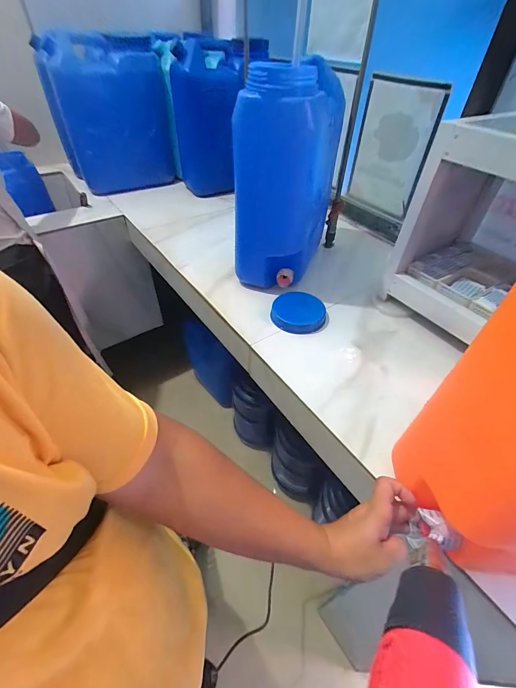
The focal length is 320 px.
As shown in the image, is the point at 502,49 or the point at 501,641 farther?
the point at 502,49

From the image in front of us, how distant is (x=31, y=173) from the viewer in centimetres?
117.7

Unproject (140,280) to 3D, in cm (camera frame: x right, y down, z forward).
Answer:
(-44.4, -24.1, 121.4)

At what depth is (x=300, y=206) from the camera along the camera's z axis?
2.227 ft

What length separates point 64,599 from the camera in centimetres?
23.2

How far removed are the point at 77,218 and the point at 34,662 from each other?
45.27 inches

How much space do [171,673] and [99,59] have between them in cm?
154.3

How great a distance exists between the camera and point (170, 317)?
4.553 feet

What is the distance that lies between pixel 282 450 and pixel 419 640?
864 millimetres

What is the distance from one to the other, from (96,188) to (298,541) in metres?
1.40

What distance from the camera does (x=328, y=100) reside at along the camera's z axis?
1.979ft

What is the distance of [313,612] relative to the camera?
3.380 feet

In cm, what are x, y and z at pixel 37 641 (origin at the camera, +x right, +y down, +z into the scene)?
(-14.2, 19.2, 20.8)

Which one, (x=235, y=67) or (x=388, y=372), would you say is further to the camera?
(x=235, y=67)

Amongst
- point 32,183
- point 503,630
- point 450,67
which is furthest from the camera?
point 32,183

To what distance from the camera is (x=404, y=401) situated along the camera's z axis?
0.57 meters

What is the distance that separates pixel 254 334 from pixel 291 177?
1.053 ft

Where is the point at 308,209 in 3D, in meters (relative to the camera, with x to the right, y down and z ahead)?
(0.108, -0.286, 0.683)

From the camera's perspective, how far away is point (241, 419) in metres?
1.32

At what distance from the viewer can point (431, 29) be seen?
690 millimetres

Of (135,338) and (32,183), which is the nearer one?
(32,183)

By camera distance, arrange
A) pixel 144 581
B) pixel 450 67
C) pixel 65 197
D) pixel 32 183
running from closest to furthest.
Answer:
1. pixel 144 581
2. pixel 450 67
3. pixel 32 183
4. pixel 65 197

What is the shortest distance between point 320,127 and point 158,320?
1.03 m
